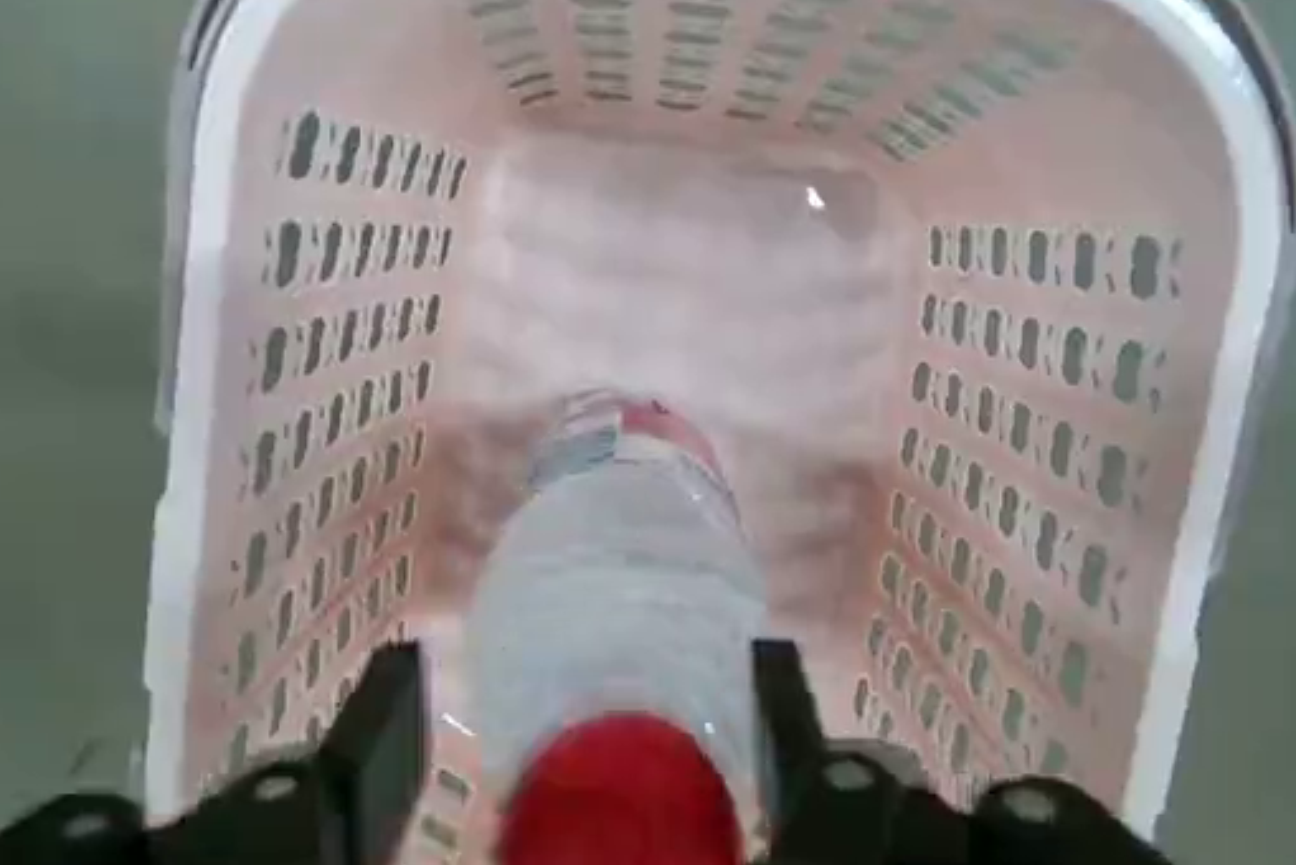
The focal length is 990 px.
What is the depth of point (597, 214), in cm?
33.7
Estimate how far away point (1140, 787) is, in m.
0.19
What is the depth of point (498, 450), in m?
0.35
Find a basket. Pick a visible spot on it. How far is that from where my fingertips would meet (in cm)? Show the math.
Where the fingertips would meet: pixel (593, 675), depth ≈ 15.6 cm
Basket: pixel (873, 150), depth ≈ 31.7 cm
Forward = object depth - fingertip depth = 31.7 - 15.6 = 16.1 cm
Right of the fingertips ≈ 8.2 cm
Down from the fingertips ≈ -11.3 cm
Distance = √(forward² + right² + down²) = √(16.1² + 8.2² + (-11.3)²) = 21.3 cm
